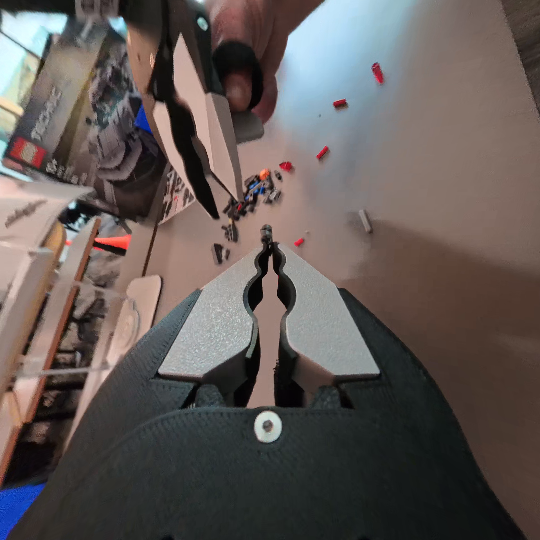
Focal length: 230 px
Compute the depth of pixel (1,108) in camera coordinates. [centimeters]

Its depth is about 465.2 cm.

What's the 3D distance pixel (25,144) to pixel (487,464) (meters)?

Somewhere around 0.746 m.

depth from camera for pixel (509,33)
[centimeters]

The camera is 17.2 cm from pixel (509,33).

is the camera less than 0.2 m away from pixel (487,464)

Yes.

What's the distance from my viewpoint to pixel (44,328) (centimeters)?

Somewhere near 158.9 cm.

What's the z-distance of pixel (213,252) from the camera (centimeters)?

It's 32.9 cm away.

